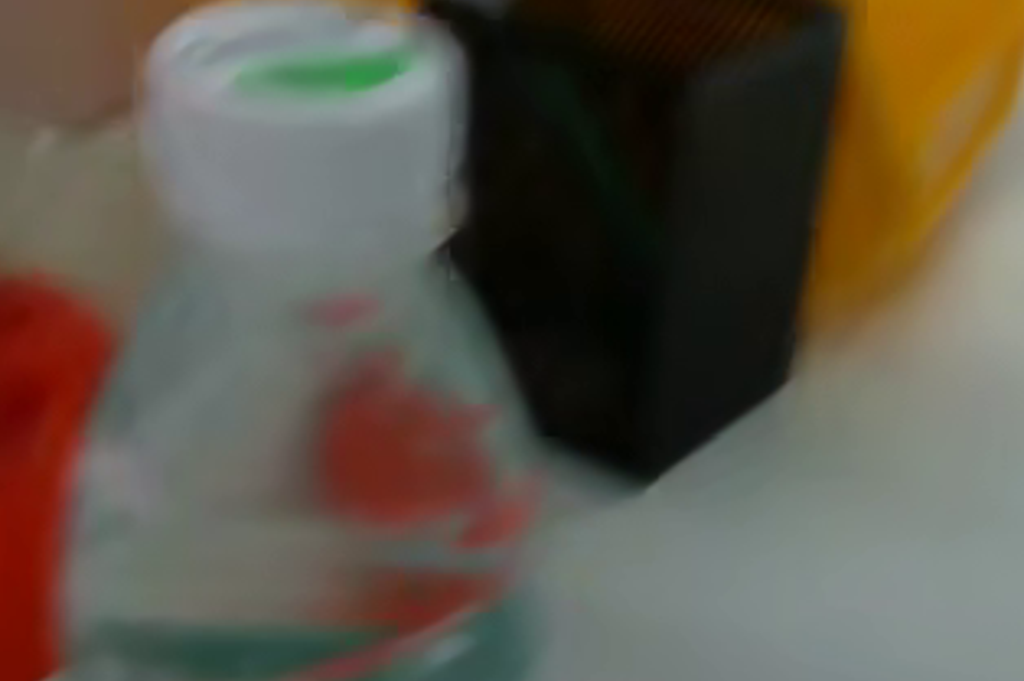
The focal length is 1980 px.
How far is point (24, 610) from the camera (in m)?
0.346
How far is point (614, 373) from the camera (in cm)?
44.2
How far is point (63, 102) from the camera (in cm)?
57.0
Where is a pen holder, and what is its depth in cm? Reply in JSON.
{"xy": [650, 193], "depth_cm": 41.7}
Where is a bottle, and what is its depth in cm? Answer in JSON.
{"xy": [308, 646], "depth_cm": 22.3}
